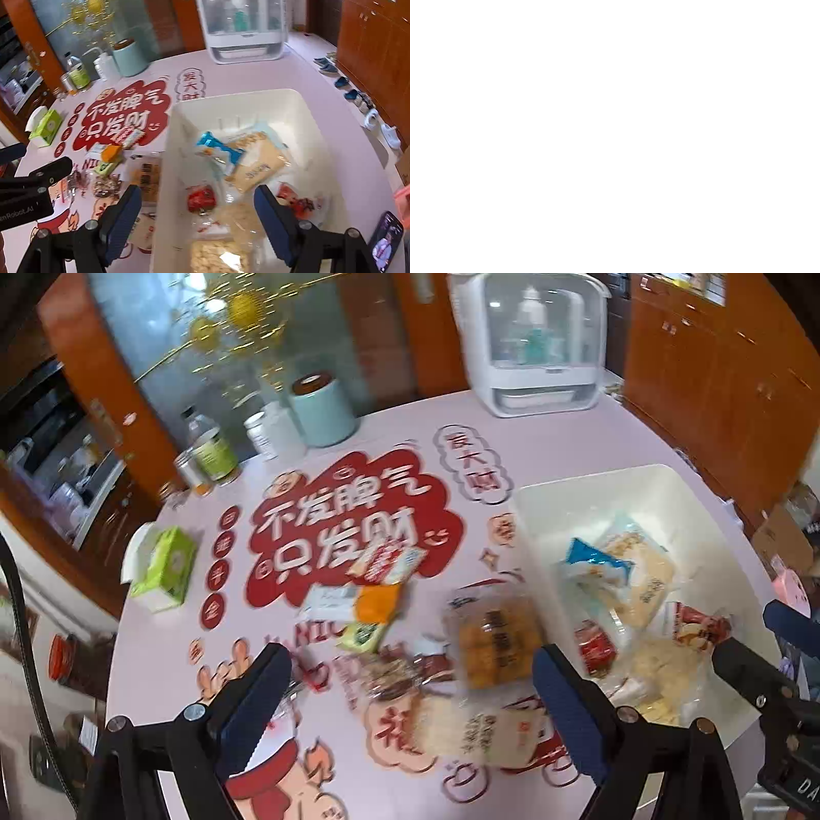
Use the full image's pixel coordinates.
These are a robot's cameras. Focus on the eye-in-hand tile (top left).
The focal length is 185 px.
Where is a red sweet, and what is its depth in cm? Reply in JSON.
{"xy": [202, 199], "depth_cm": 27.0}
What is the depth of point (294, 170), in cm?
29.8
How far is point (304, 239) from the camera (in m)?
0.06
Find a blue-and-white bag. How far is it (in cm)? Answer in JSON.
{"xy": [221, 150], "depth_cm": 28.8}
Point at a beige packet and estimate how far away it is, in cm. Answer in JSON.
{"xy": [257, 166], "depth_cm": 28.9}
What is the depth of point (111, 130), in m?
0.47
